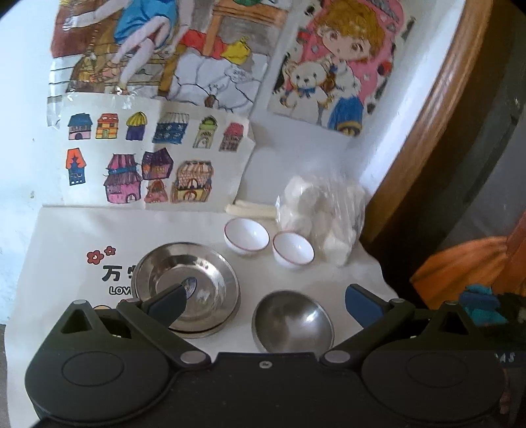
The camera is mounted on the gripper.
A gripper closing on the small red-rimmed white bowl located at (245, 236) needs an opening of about 8.7 centimetres.
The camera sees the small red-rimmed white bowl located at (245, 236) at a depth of 49.1 centimetres.
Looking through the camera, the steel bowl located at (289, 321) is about 35.9 centimetres away.
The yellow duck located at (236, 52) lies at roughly 32.2 centimetres from the camera.
